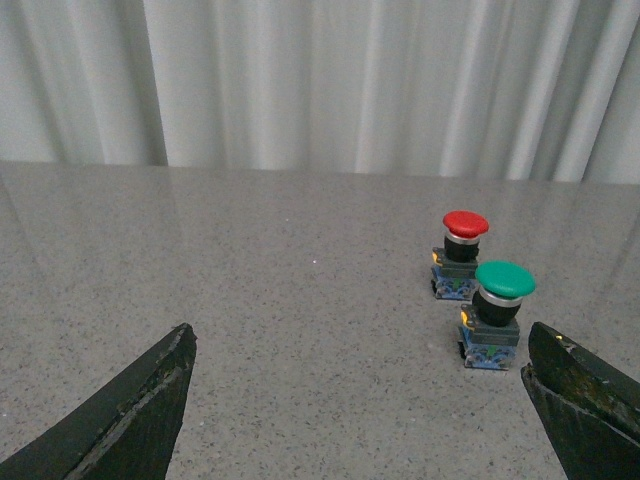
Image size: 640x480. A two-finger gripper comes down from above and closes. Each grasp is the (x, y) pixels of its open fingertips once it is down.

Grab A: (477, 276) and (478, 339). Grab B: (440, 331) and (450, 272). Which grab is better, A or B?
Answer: A

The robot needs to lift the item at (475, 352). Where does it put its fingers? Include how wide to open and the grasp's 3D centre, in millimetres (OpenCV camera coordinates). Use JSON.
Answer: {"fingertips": [[455, 305], [534, 311]], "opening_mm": 55, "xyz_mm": [125, 45, 284]}

